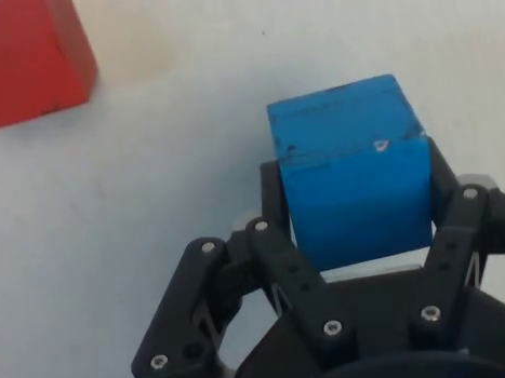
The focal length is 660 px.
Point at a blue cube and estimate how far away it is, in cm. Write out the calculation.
Location: (355, 181)
Opposite edges: (284, 189), (429, 155)
Apparent size = sqrt((429 - 284)^2 + (189 - 155)^2) = 149 px
Physical size ≈ 4.5 cm
Depth = focal length * physical size / apparent size = 660 * 4.5 / 149 = 19.9 cm
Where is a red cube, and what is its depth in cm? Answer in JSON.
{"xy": [11, 59], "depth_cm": 26.1}
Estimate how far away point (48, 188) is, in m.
0.350
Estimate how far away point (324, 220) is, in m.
0.213
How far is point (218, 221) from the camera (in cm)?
37.4
